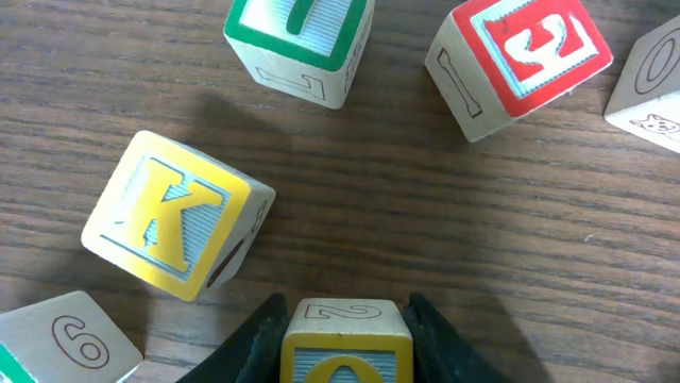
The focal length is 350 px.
1. To slide the white picture cube at pixel (x=65, y=346) toward the red-faced cube at pixel (x=517, y=49), which way do I push it, right or left, from the camera's view?
right
2. Does moving the red-faced cube at pixel (x=517, y=49) rightward, as the camera sees it, eat into the gap between it and the white picture cube at pixel (x=65, y=346)?
no
3. Trimming the picture strip by strip from its top, does the yellow-faced cube at pixel (x=173, y=225) survive longer than the white picture cube at pixel (x=65, y=346)?
no
